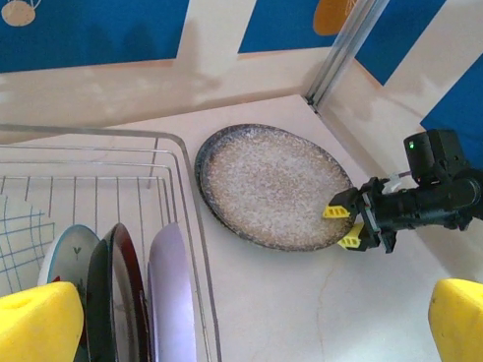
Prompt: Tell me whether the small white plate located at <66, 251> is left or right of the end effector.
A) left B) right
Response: A

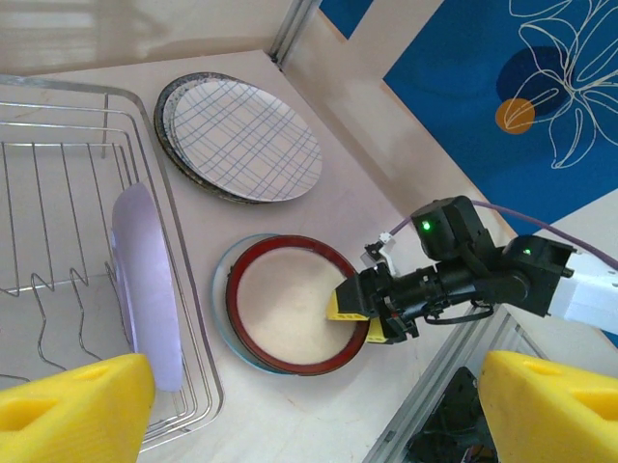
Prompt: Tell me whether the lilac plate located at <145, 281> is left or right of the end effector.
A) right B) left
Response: B

